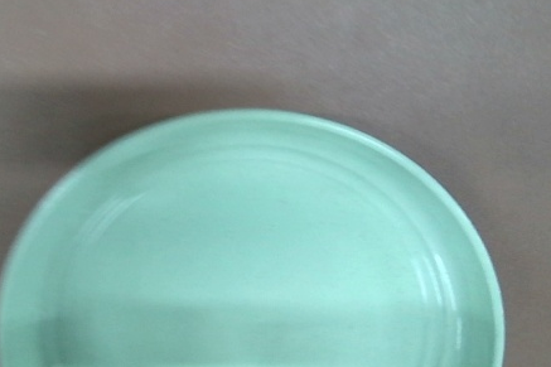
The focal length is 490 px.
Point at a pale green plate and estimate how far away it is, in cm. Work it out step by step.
Location: (226, 249)
Endpoints: (3, 272), (501, 307)
Apparent size = √((501 - 3)² + (307 - 272)²) = 499 px
True size ≈ 18.5 cm
Distance = focal length · true size / apparent size = 490 · 18.5 / 499 = 18.2 cm
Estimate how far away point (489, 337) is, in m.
0.183
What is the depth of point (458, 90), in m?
0.181
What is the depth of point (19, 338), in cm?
19.7
